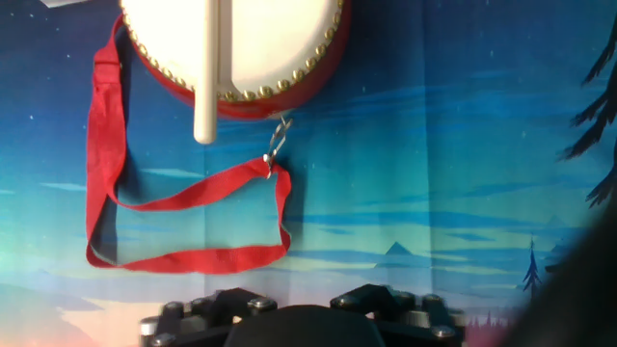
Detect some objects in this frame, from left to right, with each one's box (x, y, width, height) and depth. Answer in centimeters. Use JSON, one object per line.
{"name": "red strap", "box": [86, 16, 205, 258], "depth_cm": 41.5}
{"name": "red drum", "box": [121, 0, 230, 120], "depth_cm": 31.0}
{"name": "wooden drumstick", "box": [194, 0, 26, 145], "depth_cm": 30.0}

